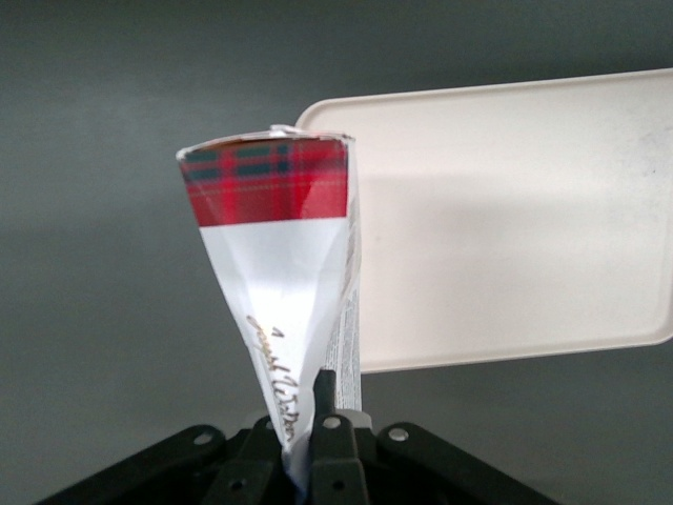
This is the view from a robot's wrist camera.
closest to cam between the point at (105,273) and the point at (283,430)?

point at (283,430)

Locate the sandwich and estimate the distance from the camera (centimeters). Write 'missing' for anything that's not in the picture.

missing

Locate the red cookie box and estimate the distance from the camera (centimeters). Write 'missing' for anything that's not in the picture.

(271,237), 10.1 cm

